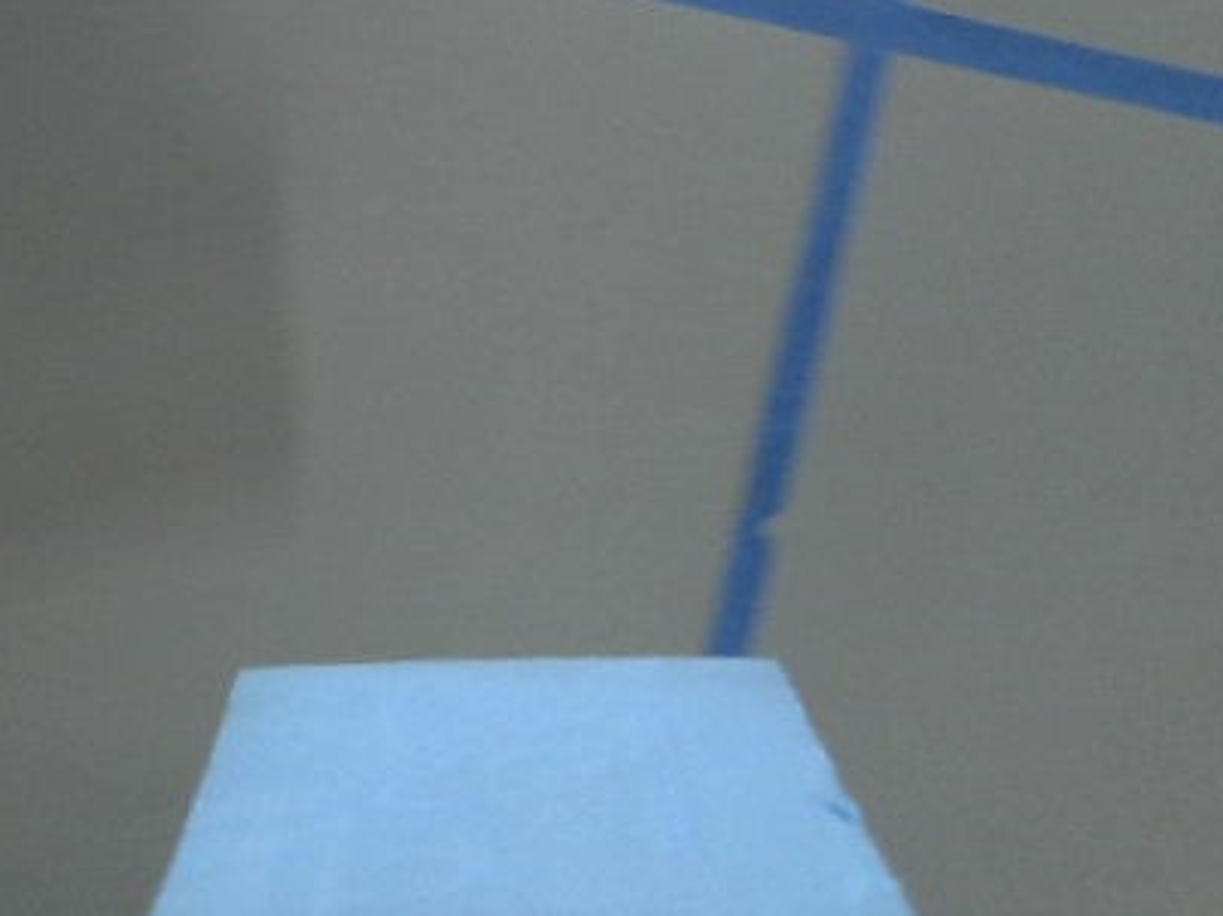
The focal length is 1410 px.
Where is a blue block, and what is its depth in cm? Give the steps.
Pixel: (339, 884)
Opposite edges: (181, 847), (874, 847)
Size in the image = 874 - 181 = 693 px
True size ≈ 6.5 cm
Depth = focal length × true size / size in the image = 1410 × 6.5 / 693 = 13.2 cm
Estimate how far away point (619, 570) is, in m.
0.291
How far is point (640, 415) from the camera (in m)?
0.289
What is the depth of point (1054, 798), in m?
0.318
